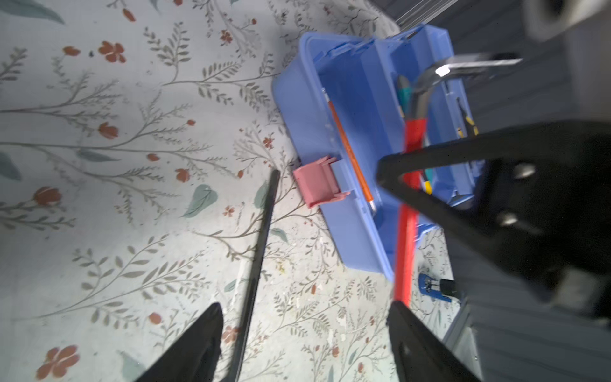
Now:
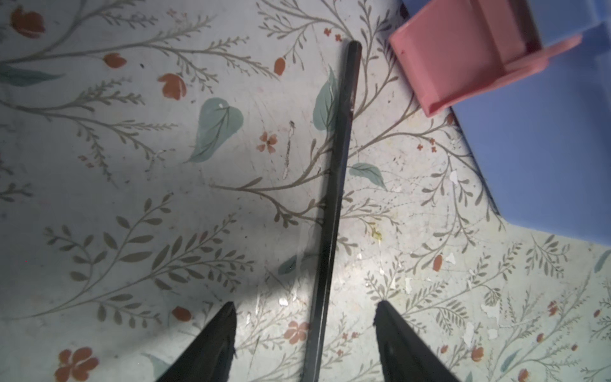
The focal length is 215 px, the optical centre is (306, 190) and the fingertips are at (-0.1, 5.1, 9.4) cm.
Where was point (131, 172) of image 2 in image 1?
[146, 219]
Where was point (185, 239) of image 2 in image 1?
[170, 264]
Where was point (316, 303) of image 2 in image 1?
[245, 312]
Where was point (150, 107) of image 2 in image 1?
[166, 184]
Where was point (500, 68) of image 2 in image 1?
[332, 195]
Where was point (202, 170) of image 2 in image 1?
[189, 222]
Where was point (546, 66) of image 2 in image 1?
[344, 198]
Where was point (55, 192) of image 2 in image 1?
[91, 226]
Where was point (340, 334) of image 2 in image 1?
[256, 336]
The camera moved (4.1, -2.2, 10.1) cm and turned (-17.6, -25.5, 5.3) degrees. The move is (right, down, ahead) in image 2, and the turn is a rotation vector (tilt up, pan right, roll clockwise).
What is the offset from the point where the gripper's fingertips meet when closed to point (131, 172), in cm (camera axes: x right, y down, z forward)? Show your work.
Match in image 1: (146, 219)
Lens distortion: small
Without the rotation = (146, 219) rotated by (17.6, 25.5, -5.3) degrees = (264, 160)
Parallax in x = 264 - 131 = 133 px
Pixels from centre = 264 - 306 = -42 px
Depth = (focal length * move right - pixels from centre * move ahead) / parallax = (215 * 4.1 - (-42) * 10.1) / 133 = (881.5 - (-424.2)) / 133 = 1305.7 / 133 = 9.8 cm
Right of the camera = (x - centre x) * depth / focal length = (131 - 306) * 9.8 / 215 = -8.0 cm
Down from the camera = (y - centre y) * depth / focal length = (172 - 190) * 9.8 / 215 = -0.8 cm
Offset = (right, down, depth) - fingertips = (-8.0, -0.8, 9.8) - (-0.1, 5.1, 9.4) = (-7.9, -5.9, 0.4) cm
Between the fingers? no
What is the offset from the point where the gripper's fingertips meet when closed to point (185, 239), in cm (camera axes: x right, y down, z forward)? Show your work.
Match in image 1: (170, 264)
Lens distortion: small
Without the rotation = (170, 264) rotated by (17.6, 25.5, -5.3) degrees = (287, 195)
Parallax in x = 287 - 185 = 102 px
Pixels from centre = 287 - 306 = -19 px
Depth = (focal length * move right - pixels from centre * move ahead) / parallax = (215 * 4.1 - (-19) * 10.1) / 102 = (881.5 - (-191.9)) / 102 = 1073.4 / 102 = 10.5 cm
Right of the camera ~ -5.9 cm
Down from the camera ~ 2.2 cm
Offset = (right, down, depth) - fingertips = (-5.9, 2.2, 10.5) - (-0.1, 5.1, 9.4) = (-5.8, -2.9, 1.1) cm
Between the fingers? no
